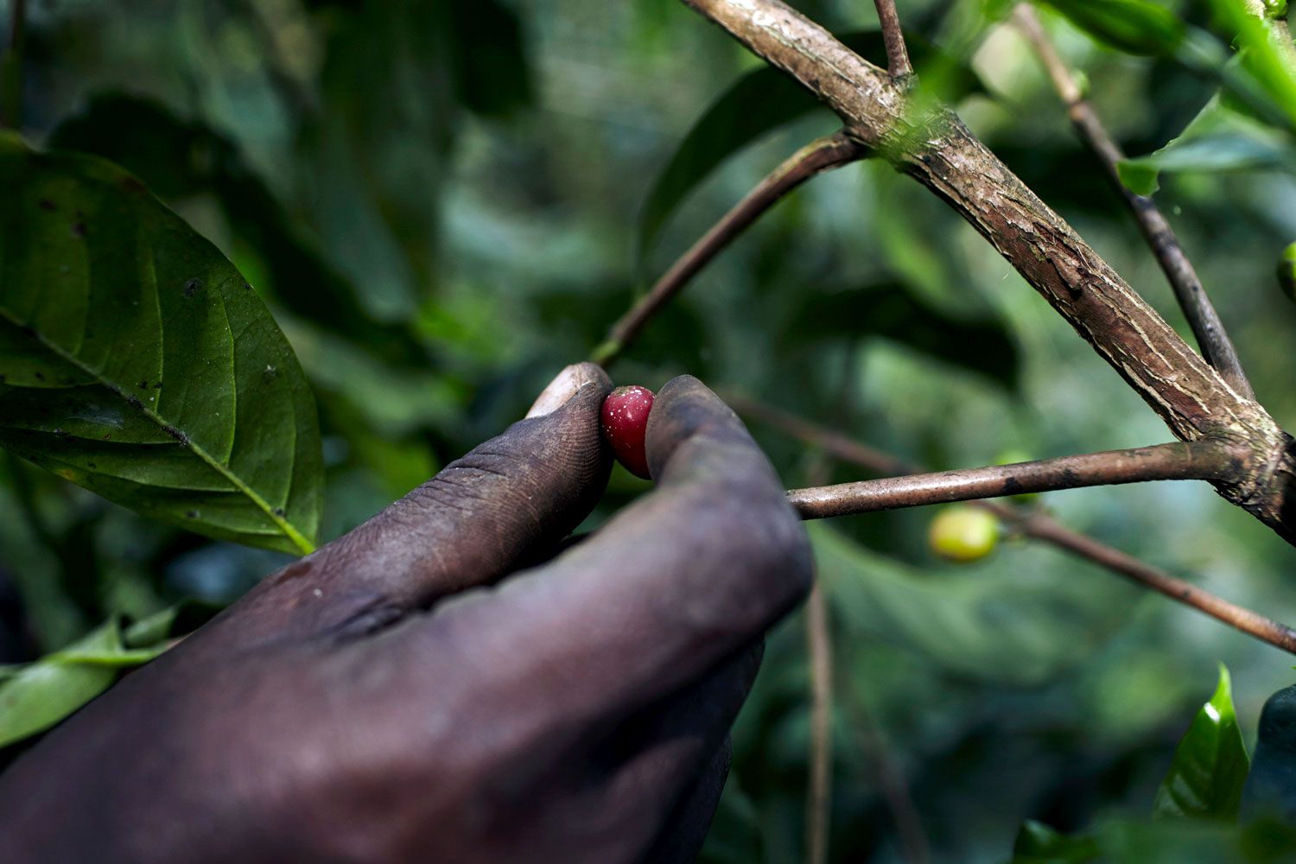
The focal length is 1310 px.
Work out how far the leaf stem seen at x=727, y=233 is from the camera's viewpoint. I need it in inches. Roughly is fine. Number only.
10

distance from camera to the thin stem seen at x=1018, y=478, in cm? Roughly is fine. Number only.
19

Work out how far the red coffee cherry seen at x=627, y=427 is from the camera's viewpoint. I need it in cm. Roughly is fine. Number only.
21

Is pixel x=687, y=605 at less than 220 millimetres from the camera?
yes

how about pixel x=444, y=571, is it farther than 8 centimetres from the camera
yes

